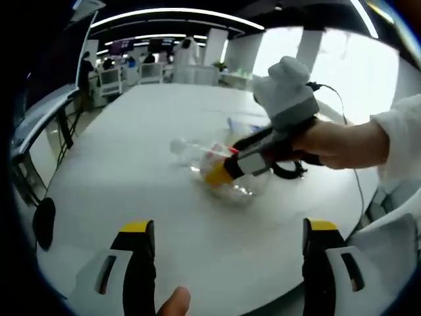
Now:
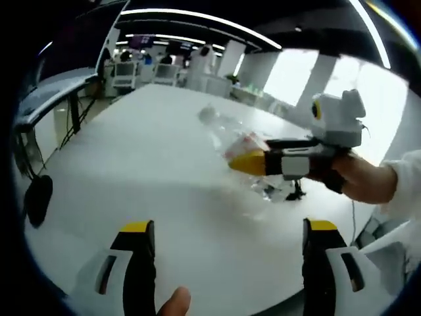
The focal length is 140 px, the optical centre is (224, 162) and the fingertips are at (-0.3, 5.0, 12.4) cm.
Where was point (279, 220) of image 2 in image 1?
[282, 202]
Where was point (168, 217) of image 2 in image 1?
[165, 217]
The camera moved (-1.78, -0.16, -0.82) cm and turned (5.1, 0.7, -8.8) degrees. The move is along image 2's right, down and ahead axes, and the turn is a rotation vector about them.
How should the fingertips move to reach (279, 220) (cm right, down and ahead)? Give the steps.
In image 1: (282, 202)
Lens distortion: too large to triangulate
Depth by eye ≈ 24.2 cm
Right of the camera ≈ 10.9 cm
Down from the camera ≈ 11.3 cm
From the fingertips = (right, down, depth) - fingertips = (10.9, 11.3, 24.2) - (-0.3, 5.0, 12.4) = (11.2, 6.3, 11.8) cm
Between the fingers? no
